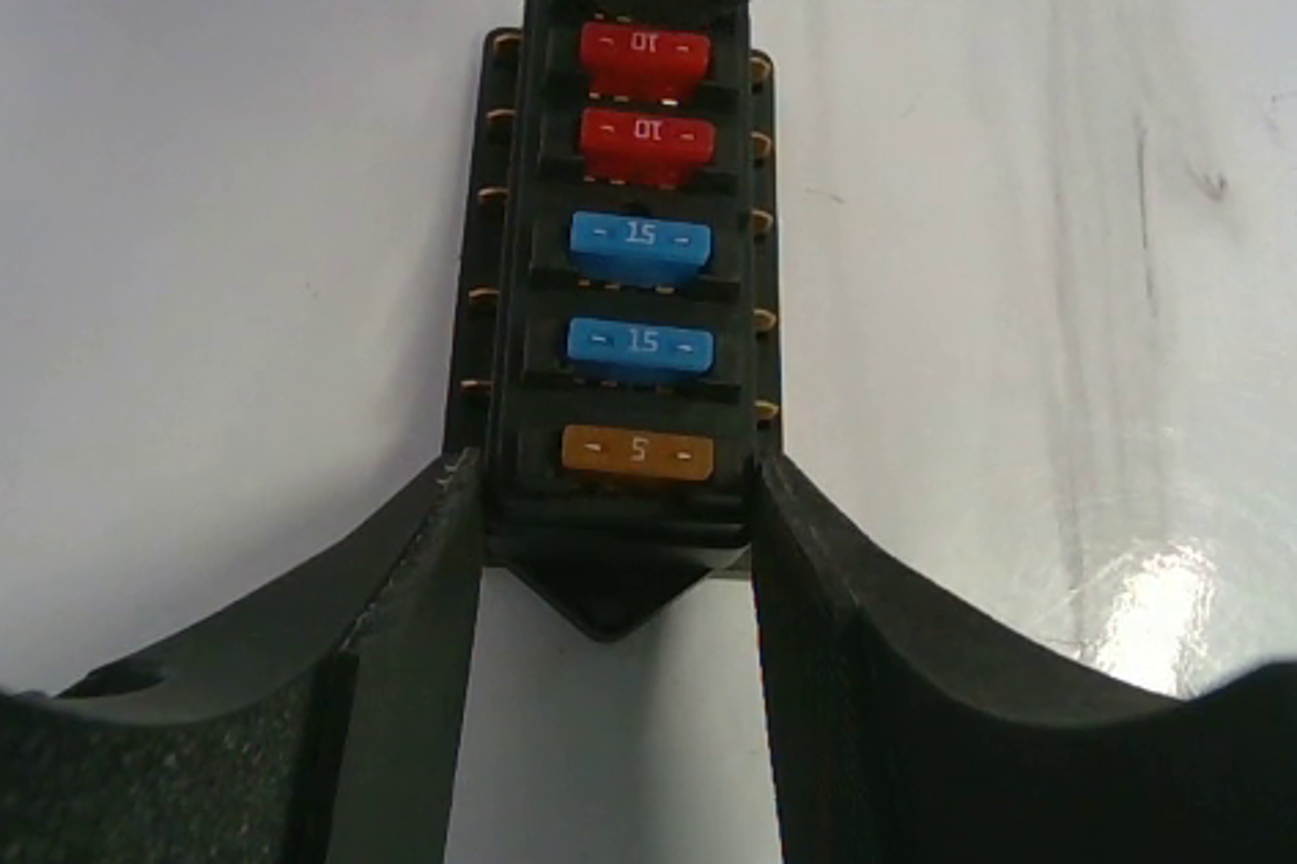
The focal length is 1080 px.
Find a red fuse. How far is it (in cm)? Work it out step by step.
Position in the image: (632, 61)
Edges: (582, 55), (707, 71)
Size in pixels = sqrt((707 - 582)**2 + (71 - 55)**2) = 126 px
True size ~ 1.8 cm
Depth = focal length * true size / size in pixels = 1080 * 1.8 / 126 = 15.4 cm
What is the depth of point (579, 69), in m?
0.158
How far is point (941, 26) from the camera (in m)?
0.211
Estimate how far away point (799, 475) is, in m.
0.134
